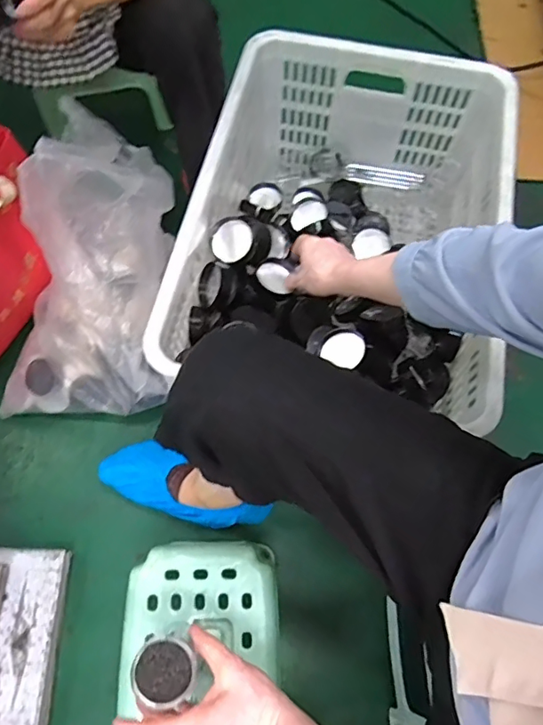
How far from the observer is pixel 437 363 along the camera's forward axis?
730 mm

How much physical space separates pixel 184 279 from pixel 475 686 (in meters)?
0.539

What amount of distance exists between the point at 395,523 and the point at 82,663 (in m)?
0.606

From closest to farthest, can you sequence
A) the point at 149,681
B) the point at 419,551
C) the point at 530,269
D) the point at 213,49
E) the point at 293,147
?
the point at 530,269
the point at 419,551
the point at 149,681
the point at 213,49
the point at 293,147

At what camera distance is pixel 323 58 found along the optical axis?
2.639ft

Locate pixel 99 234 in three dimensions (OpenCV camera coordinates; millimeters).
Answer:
(-240, -179, 719)

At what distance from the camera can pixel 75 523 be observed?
841 millimetres

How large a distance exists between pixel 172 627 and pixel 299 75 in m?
0.833

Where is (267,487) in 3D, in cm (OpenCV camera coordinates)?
(-0.3, 11.0, 45.3)

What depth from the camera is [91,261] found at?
71.8cm

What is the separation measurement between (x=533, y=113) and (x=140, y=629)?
1.295 metres

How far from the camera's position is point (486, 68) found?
77.2 centimetres

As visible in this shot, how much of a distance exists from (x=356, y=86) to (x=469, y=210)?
27.2 centimetres

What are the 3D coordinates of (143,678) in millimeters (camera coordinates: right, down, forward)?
(-123, 304, 491)

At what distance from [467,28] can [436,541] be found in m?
1.281

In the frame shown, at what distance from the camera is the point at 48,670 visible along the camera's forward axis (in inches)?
28.21

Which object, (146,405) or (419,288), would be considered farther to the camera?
(146,405)

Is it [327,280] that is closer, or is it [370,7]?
[327,280]

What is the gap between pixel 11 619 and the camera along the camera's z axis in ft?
2.397

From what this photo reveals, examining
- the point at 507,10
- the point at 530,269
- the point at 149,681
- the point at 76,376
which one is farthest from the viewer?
the point at 507,10

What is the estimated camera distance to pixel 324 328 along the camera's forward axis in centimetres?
69.8

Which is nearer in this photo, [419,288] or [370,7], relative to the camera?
[419,288]

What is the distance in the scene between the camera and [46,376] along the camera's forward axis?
2.726 ft
